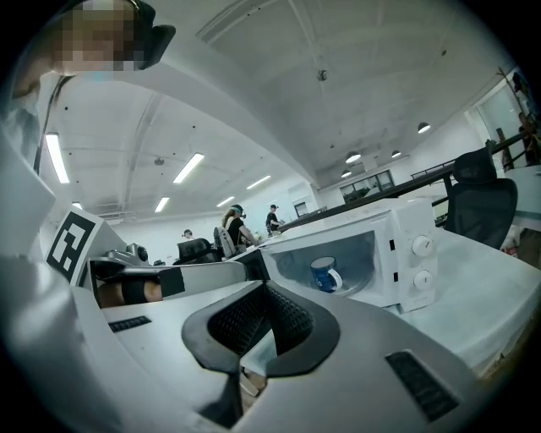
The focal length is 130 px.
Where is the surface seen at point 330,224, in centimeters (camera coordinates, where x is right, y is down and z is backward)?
(15.8, 2.1, -31.6)

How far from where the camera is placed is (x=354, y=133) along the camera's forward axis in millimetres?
3512

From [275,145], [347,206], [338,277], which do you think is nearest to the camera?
[338,277]

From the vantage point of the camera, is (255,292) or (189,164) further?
(189,164)

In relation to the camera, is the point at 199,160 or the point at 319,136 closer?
the point at 199,160

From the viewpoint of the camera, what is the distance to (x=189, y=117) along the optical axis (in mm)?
1930

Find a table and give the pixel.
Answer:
[498,296]

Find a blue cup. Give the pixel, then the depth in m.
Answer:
[325,273], 0.310 m

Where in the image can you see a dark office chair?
(480, 199)

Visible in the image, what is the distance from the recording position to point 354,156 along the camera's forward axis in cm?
344.2

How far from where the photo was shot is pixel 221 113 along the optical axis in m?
0.951

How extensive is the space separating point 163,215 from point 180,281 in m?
5.993

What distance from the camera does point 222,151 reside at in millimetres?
3399

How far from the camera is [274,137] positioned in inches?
65.05

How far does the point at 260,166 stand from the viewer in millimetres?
4956

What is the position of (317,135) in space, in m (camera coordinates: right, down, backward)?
(1.477, -2.514, -3.460)

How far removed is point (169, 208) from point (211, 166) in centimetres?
268.3

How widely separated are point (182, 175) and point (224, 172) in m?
2.097

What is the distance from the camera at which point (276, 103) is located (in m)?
2.186

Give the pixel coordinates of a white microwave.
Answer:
(404, 253)

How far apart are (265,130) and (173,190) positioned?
4459mm
